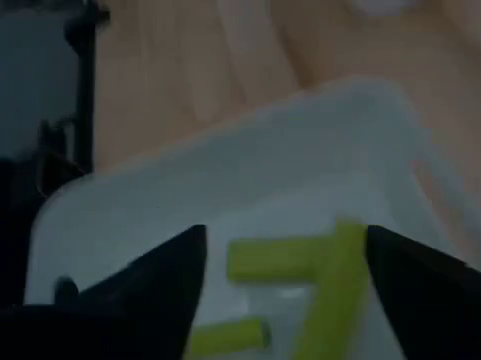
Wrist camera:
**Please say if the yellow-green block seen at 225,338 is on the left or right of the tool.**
Left

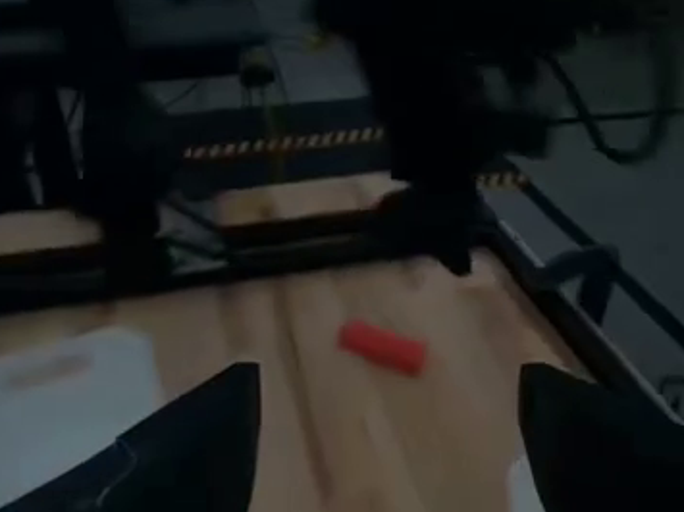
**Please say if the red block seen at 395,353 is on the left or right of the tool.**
Right

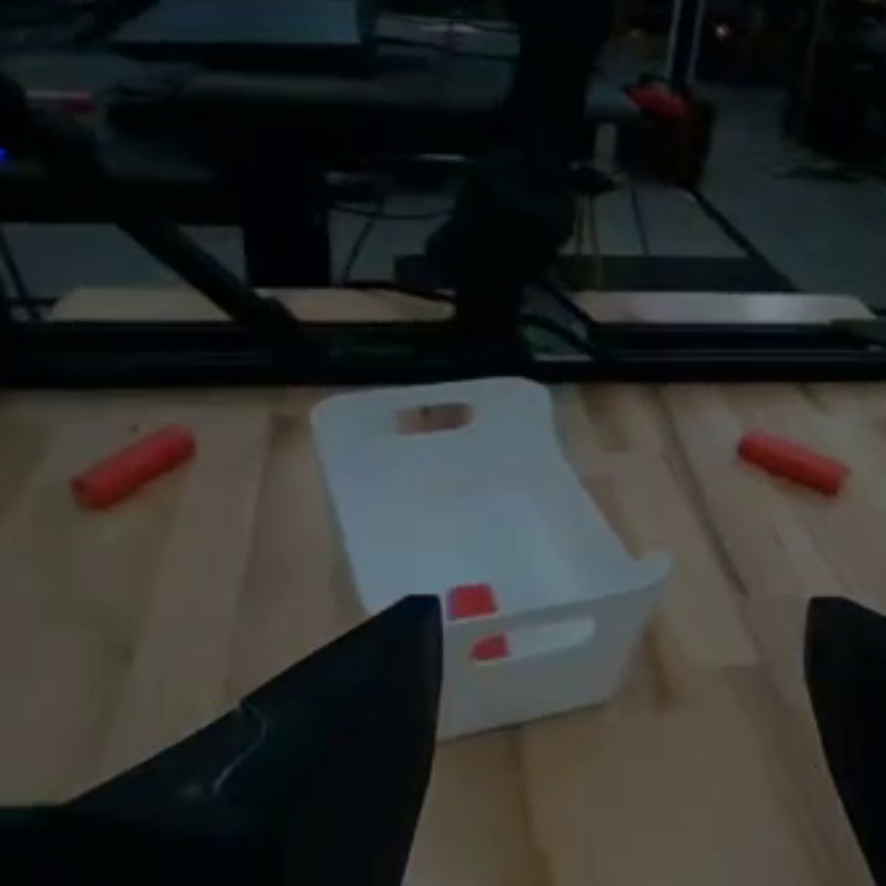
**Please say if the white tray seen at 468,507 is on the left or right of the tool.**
Left

